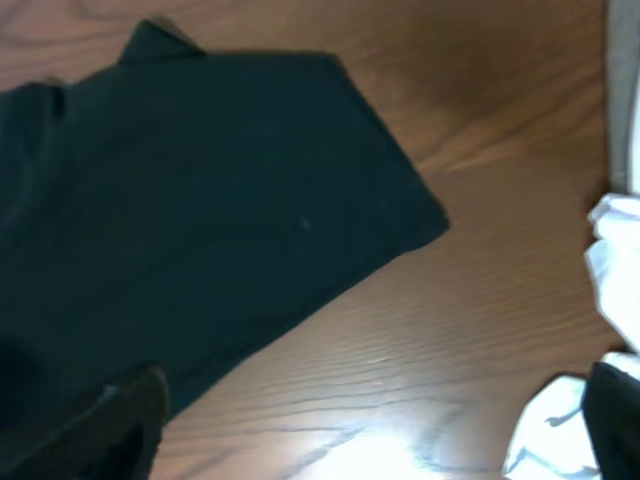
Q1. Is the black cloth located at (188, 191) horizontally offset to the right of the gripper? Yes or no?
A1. No

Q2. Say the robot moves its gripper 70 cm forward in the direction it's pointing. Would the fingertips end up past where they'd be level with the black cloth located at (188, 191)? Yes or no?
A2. Yes

